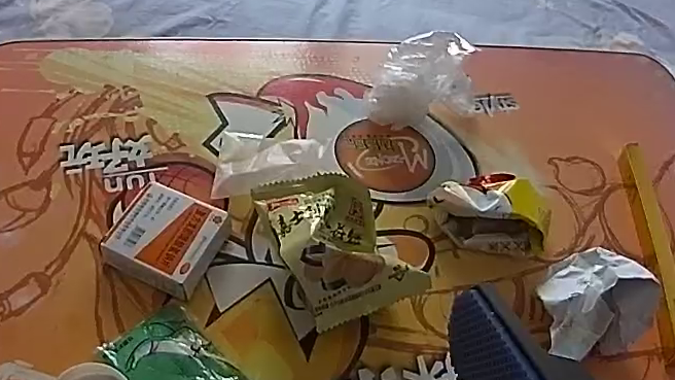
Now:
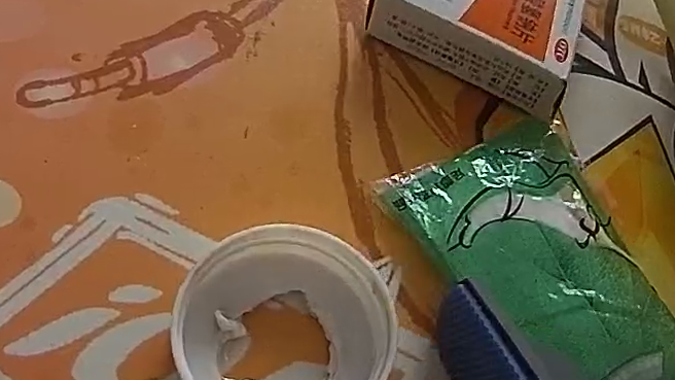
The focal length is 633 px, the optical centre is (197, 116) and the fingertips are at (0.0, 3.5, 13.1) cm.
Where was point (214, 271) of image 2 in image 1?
out of view
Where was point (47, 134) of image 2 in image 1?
out of view
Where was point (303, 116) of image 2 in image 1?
[79, 317]
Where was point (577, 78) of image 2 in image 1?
[222, 268]
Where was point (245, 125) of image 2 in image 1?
[55, 325]
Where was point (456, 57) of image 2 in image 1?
[142, 275]
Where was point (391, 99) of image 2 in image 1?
[120, 301]
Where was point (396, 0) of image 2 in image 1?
[113, 256]
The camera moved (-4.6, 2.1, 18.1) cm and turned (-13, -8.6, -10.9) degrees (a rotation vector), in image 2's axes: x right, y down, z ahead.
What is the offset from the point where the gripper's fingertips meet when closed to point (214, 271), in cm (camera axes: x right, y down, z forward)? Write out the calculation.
Same point in image 1: out of view, so can't triangulate
Depth ≈ 11.8 cm
Right of the camera = (x − centre x) × depth / focal length = (214 − 197) × 11.8 / 633 = 0.3 cm
Down from the camera = (y − centre y) × depth / focal length = (271 − 116) × 11.8 / 633 = 2.9 cm
From the fingertips = (right, down, depth) − fingertips = (0.3, 2.9, 11.8) − (0.0, 3.5, 13.1) = (0.3, -0.6, -1.3) cm
Would the fingertips close on that exact spot? yes
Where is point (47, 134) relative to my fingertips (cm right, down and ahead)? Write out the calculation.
Same point in image 1: out of view, so can't triangulate
Depth ≈ 13.7 cm
Right of the camera = (x − centre x) × depth / focal length = (47 − 197) × 13.7 / 633 = -3.2 cm
Down from the camera = (y − centre y) × depth / focal length = (134 − 116) × 13.7 / 633 = 0.4 cm
From the fingertips = (right, down, depth) − fingertips = (-3.2, 0.4, 13.7) − (0.0, 3.5, 13.1) = (-3.2, -3.1, 0.6) cm
Would the fingertips close on that exact spot? no
